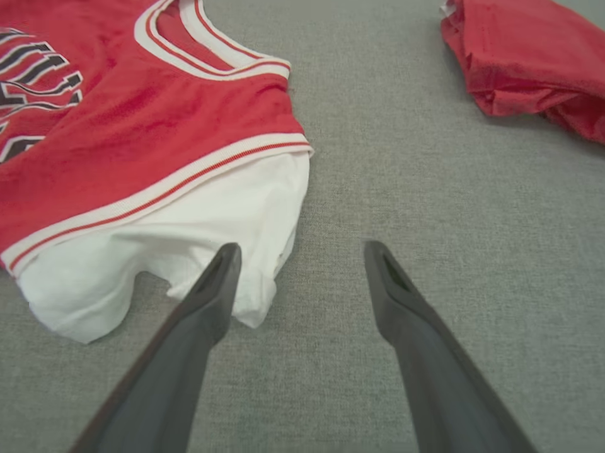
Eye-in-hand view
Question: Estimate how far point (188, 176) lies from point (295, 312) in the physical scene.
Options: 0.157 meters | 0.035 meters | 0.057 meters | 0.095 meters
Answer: 0.095 meters

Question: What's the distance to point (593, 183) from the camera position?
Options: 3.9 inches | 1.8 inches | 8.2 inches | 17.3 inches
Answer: 8.2 inches

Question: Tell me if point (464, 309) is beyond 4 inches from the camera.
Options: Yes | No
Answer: Yes

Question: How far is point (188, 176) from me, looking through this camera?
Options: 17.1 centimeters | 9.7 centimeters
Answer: 17.1 centimeters

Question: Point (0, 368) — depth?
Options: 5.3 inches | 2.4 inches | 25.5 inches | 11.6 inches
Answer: 5.3 inches

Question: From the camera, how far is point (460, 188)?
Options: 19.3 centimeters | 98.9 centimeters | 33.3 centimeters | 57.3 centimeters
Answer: 19.3 centimeters

